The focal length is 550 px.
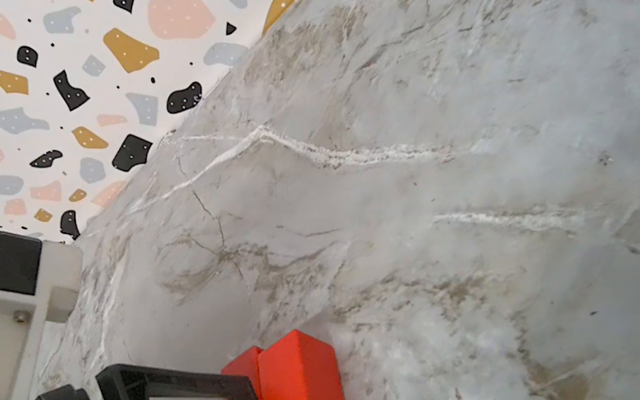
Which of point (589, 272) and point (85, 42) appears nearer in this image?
point (589, 272)

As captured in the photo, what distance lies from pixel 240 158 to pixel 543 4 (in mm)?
238

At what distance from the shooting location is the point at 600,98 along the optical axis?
0.25 m

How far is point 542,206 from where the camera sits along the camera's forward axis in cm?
24.5

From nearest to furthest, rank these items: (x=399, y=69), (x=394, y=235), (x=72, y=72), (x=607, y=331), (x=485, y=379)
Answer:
(x=607, y=331) < (x=485, y=379) < (x=394, y=235) < (x=399, y=69) < (x=72, y=72)

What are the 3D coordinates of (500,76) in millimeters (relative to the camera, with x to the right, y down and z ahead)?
(87, -56, 292)

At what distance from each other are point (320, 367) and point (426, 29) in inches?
7.89

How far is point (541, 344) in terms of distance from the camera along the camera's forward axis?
21.9cm

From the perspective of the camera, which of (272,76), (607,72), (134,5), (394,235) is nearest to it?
(607,72)

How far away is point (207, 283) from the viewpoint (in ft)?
1.32

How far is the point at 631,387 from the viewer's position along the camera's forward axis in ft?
0.63

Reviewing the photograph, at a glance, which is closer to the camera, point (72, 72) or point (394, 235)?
point (394, 235)

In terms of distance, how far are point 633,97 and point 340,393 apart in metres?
0.17

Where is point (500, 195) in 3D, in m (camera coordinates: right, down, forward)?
(0.079, -0.001, 0.261)

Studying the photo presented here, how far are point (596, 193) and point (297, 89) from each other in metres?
0.25

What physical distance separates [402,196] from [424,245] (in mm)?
34

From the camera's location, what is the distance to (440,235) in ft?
0.90

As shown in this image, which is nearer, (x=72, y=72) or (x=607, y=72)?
(x=607, y=72)

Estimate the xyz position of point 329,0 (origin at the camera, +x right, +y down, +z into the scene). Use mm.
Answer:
(4, -145, 448)

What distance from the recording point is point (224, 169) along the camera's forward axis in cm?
45.8

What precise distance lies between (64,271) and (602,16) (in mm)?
269

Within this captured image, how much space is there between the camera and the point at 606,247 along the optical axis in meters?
0.22

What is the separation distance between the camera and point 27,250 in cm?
24.4
